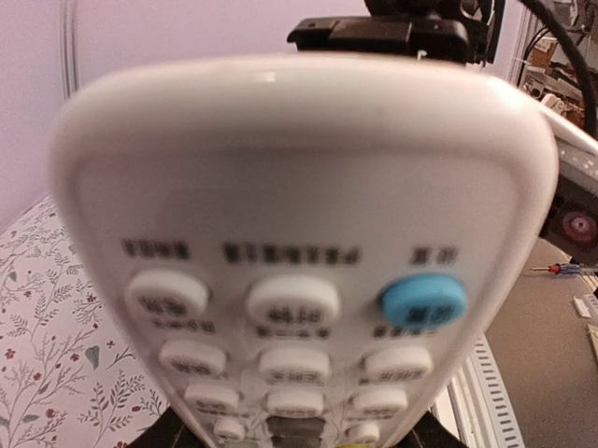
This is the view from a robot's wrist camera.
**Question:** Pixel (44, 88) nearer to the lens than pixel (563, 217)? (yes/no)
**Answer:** no

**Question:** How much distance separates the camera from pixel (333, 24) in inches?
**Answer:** approx. 4.0 inches

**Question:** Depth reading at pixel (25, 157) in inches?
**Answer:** approx. 19.7 inches

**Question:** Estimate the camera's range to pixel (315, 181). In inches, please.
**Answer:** approx. 1.1 inches

